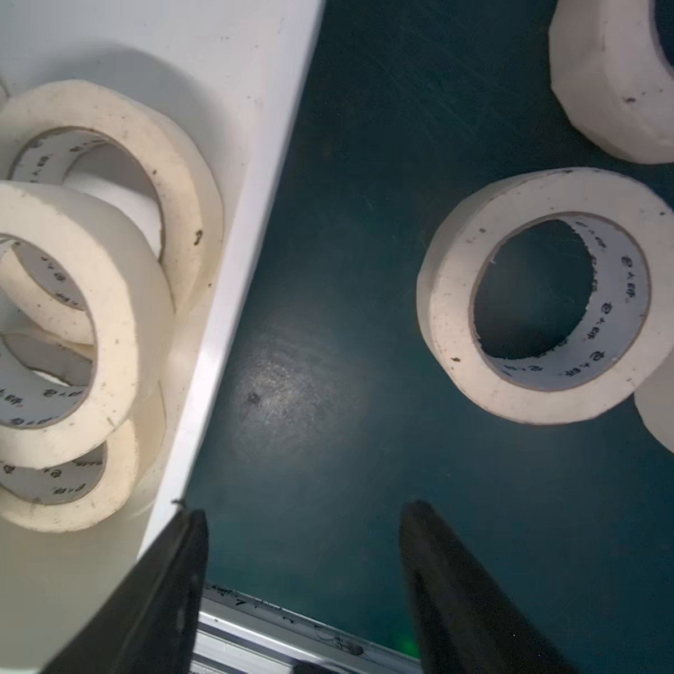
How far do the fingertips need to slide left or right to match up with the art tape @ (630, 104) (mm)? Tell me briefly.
Close to 140 millimetres right.

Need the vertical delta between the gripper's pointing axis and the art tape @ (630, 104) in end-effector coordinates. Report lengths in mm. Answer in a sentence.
Shift 96 millimetres up to line up.

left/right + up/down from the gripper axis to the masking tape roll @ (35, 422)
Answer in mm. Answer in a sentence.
You'd move 119 millimetres left and 25 millimetres down.

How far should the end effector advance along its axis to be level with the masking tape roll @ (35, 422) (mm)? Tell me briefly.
Roughly 73 millimetres.

